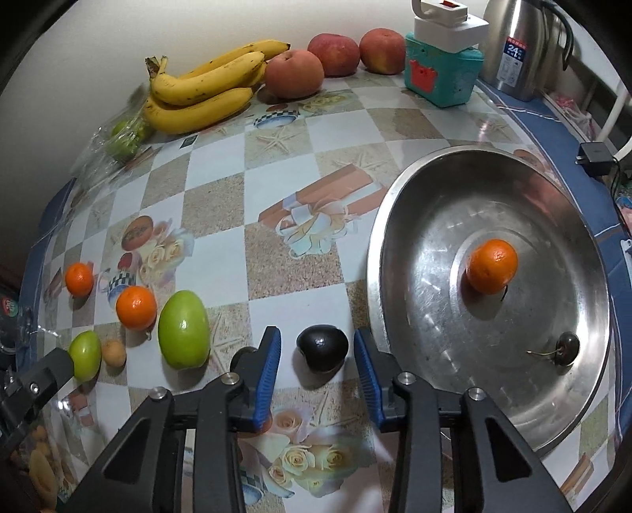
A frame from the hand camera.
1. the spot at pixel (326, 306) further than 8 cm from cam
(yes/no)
yes
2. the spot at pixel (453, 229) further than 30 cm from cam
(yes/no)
no
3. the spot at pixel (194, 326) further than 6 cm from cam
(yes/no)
yes
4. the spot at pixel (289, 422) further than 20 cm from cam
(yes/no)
no
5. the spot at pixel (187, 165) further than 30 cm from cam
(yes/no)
no
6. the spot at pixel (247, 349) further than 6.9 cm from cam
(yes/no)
yes
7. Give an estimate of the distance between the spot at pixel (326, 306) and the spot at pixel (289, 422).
7.9 cm
